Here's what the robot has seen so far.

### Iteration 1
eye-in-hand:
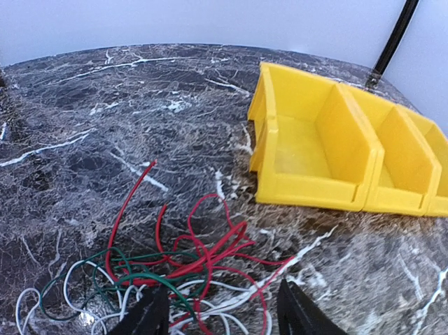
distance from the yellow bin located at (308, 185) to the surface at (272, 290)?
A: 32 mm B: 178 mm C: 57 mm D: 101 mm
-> D
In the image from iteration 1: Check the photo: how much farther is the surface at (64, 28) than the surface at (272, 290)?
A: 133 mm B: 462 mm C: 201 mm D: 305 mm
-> C

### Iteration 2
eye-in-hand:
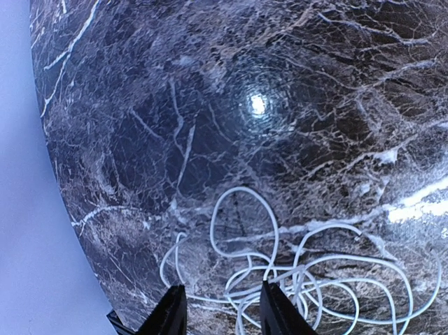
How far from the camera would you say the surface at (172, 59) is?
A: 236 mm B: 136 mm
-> B
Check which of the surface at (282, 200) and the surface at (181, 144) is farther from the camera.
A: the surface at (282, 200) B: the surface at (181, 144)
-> B

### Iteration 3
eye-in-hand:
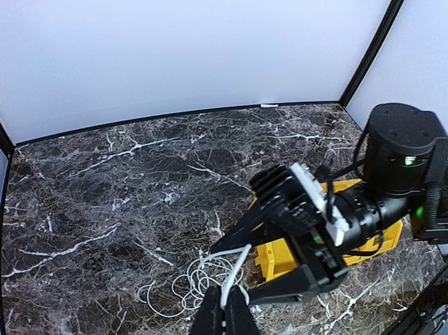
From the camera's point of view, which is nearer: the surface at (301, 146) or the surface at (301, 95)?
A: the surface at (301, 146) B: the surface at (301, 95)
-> A
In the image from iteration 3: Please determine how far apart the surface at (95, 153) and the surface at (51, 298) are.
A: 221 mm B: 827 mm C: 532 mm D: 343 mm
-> D
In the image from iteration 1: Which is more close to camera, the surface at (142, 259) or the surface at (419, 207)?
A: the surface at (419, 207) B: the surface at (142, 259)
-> B
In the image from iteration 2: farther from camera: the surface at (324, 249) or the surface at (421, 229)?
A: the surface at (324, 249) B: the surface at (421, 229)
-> A
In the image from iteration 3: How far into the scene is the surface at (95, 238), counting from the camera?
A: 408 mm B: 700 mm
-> A
